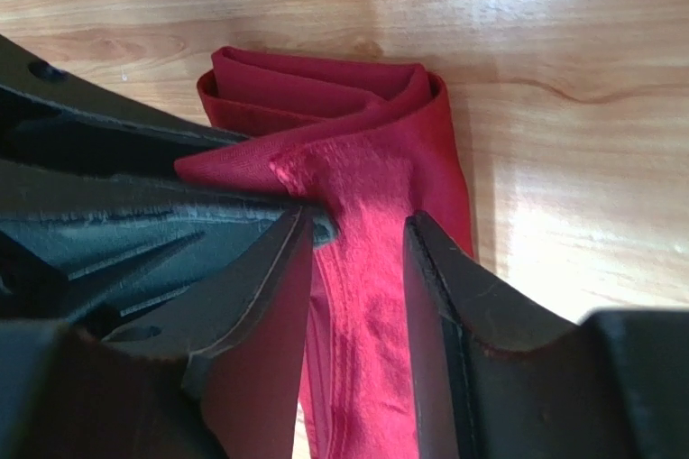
I want to know how far the napkin at (384,122) is from the camera.
=> about 147 mm
How far do the fingertips need to slide left or right to match up with the napkin at (384,122)?
=> right by 8 mm
